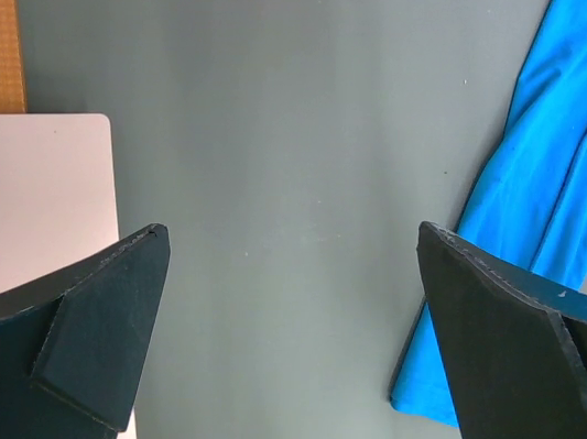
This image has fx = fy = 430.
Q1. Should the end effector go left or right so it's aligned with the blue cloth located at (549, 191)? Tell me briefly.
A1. The blue cloth? right.

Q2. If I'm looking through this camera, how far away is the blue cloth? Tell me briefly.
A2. Roughly 42.4 cm.

